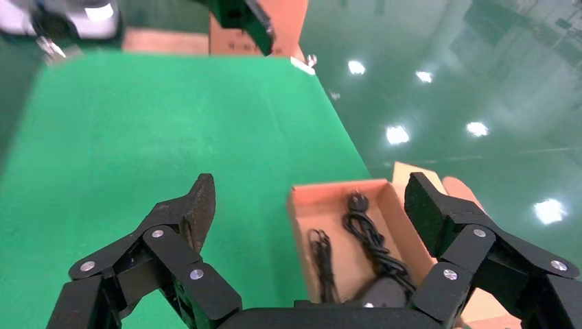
the surface at x=323, y=131 vs the surface at x=87, y=163, which is further away
surface at x=323, y=131

Quick one: the surface at x=102, y=305 nearer the lens than the surface at x=143, y=210? Reply YES or NO.
YES

What's the distance between the surface at x=77, y=172 and the surface at x=173, y=110 (centimetres)? Number only.
20.0

What's the as-the-crow-flies distance from the surface at x=143, y=210 to the surface at x=86, y=287 (centimetres)? Number only.
39.9

Identify whichever of the surface at x=86, y=287 and the surface at x=173, y=110 lies farther from the camera.
surface at x=173, y=110

How far is the surface at x=323, y=131 to the surface at x=102, y=305 (centimetres)? Number only.
57.9

